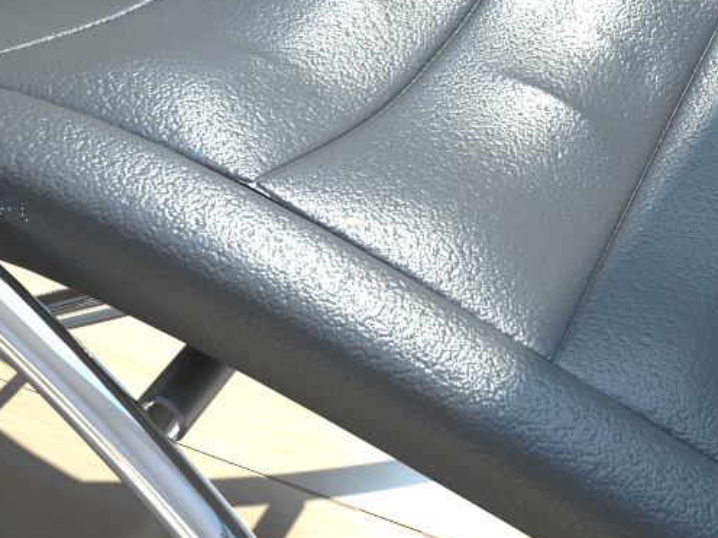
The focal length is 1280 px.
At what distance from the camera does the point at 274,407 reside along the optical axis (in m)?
1.31

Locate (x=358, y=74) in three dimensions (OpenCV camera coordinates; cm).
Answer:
(0, -13, 84)

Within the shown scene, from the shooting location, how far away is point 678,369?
714 millimetres

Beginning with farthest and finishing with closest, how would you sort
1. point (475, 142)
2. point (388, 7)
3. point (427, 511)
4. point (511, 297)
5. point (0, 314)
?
point (427, 511)
point (388, 7)
point (475, 142)
point (511, 297)
point (0, 314)

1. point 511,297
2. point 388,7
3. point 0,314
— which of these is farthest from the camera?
point 388,7

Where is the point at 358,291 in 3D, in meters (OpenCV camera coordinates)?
(0.00, 0.01, 0.65)

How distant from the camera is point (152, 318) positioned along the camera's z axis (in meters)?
0.65

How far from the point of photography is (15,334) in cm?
63

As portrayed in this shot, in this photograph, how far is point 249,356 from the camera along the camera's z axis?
2.11ft

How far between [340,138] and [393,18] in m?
0.16

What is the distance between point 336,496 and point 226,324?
0.61 meters

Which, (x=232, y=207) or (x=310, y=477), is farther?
(x=310, y=477)

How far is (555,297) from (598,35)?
1.02 ft

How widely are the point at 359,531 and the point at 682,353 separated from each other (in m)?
0.52

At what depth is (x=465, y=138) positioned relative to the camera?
0.82 m

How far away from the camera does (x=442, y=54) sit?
0.91 m

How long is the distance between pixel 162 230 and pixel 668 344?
0.29m

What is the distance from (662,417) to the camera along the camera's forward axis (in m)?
0.69

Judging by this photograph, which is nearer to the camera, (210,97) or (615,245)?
(210,97)

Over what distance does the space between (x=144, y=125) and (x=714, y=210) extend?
0.39 m

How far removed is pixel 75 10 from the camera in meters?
0.85

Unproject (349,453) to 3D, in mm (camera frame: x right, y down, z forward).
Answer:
(-10, 178, 1260)

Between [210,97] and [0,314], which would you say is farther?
[210,97]
